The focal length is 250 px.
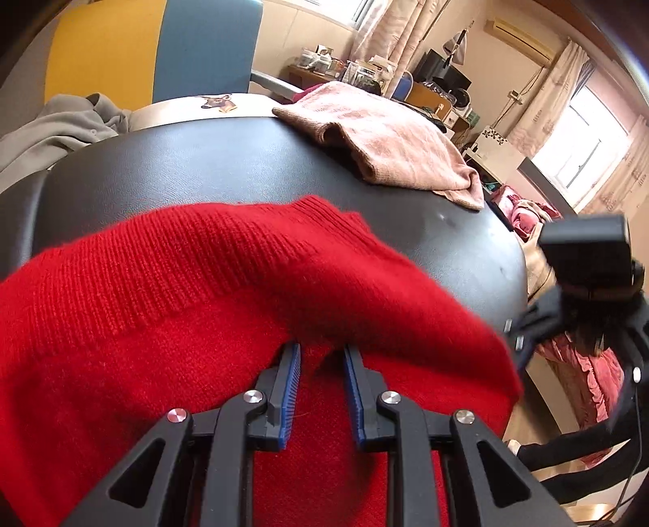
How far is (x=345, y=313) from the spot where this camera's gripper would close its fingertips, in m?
0.023

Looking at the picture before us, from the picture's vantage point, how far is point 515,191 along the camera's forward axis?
75.47 inches

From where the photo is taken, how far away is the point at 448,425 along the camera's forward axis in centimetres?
7.0

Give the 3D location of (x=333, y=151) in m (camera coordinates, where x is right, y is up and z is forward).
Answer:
(0.022, 0.204, 0.355)

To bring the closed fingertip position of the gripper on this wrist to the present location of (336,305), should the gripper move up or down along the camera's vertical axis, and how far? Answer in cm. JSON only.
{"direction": "up", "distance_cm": 2.2}

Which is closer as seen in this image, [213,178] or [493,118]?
[213,178]

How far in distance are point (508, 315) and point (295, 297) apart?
0.318m

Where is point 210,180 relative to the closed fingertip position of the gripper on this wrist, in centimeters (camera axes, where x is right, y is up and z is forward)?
(-11.0, 13.8, 9.0)

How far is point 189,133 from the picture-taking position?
0.868ft

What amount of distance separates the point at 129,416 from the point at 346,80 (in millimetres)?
1372

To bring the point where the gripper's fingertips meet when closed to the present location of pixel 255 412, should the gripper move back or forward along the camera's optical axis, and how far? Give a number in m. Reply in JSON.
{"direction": "back", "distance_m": 0.051}

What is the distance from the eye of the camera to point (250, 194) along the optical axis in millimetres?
227

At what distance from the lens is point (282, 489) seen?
0.303 feet

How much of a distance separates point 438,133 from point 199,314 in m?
0.651

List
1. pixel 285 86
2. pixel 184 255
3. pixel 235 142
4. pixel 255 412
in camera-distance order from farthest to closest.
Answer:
pixel 285 86 > pixel 235 142 > pixel 184 255 > pixel 255 412

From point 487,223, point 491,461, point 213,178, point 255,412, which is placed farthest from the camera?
point 487,223

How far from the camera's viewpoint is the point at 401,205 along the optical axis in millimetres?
322

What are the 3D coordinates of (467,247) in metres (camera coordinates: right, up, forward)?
(0.226, 0.052, 0.332)

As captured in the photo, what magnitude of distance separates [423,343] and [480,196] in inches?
21.97

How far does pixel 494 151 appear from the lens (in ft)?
6.291

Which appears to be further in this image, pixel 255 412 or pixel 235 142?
pixel 235 142

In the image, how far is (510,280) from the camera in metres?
0.343

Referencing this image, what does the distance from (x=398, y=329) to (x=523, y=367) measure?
0.149m

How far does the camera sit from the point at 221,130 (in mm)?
294

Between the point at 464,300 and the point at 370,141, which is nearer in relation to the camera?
the point at 464,300

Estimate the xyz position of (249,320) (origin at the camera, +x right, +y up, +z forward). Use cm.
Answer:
(-3.6, -2.0, 12.5)

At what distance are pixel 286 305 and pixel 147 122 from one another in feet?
2.183
